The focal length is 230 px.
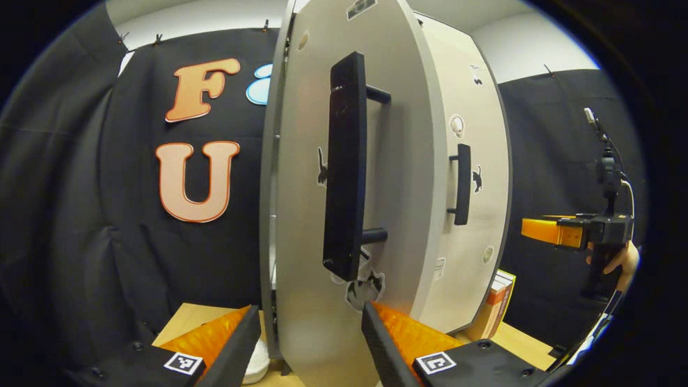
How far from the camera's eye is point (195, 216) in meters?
0.616

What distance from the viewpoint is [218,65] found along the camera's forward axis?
618mm

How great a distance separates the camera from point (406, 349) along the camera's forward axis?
81 millimetres

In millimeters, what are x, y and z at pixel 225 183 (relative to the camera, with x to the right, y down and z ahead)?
(-382, -41, 645)

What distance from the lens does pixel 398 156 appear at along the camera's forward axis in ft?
0.480

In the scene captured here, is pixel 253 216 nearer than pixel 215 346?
No

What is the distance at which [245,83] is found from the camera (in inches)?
25.95

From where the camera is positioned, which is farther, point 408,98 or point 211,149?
point 211,149

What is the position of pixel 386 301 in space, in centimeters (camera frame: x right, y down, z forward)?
(3.4, 8.8, 14.4)

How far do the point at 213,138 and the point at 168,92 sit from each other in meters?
0.326

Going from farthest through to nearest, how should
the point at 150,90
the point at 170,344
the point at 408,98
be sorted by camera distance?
the point at 150,90 → the point at 408,98 → the point at 170,344

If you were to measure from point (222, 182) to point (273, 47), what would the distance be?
2.130 feet

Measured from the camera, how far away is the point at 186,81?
57.9 cm

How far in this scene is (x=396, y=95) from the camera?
0.145m

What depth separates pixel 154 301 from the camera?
1.718ft

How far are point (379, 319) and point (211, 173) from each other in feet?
2.306

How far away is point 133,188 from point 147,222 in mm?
150

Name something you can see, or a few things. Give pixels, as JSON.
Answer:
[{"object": "chunky bar handle", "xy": [346, 168]}]
